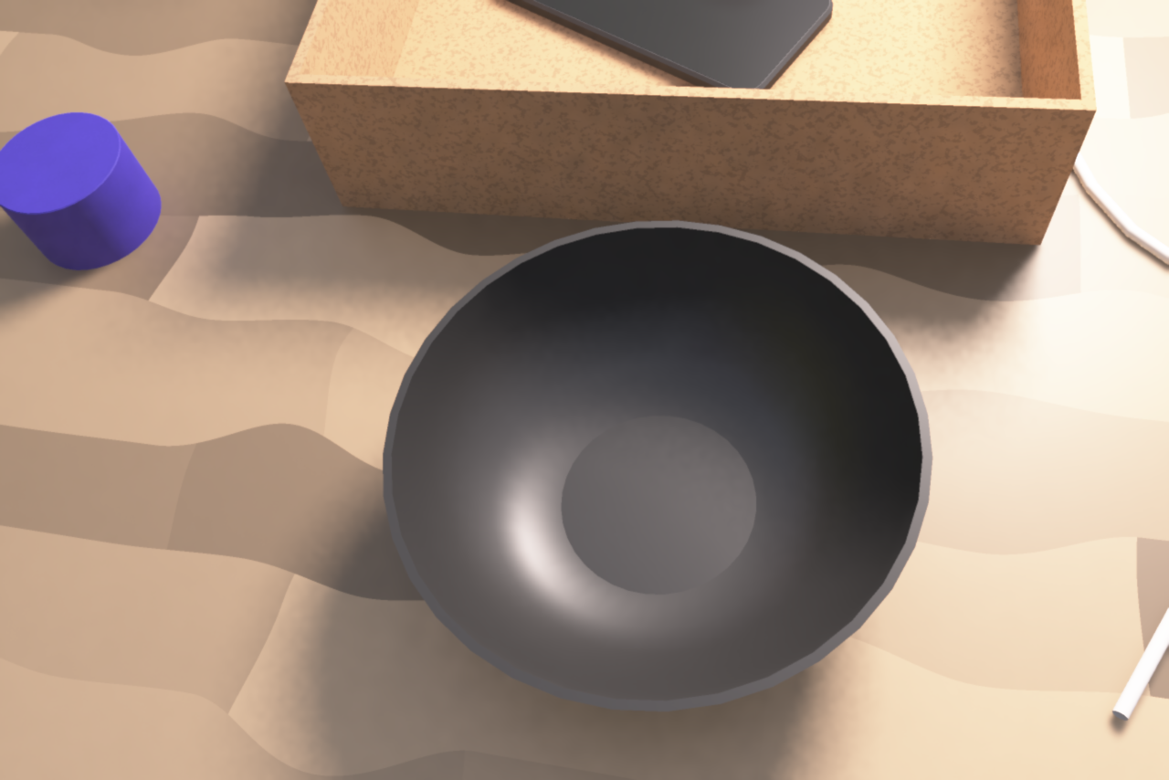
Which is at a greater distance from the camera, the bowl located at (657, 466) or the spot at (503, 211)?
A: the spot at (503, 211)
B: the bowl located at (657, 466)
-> A
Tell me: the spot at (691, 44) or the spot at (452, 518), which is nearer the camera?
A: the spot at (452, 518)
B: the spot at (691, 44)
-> A
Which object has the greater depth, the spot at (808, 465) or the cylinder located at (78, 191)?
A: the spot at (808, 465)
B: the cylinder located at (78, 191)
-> B
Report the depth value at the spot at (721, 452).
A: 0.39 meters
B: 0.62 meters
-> A
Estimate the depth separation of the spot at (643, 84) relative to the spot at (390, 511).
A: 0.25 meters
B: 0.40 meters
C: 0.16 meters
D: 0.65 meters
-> C
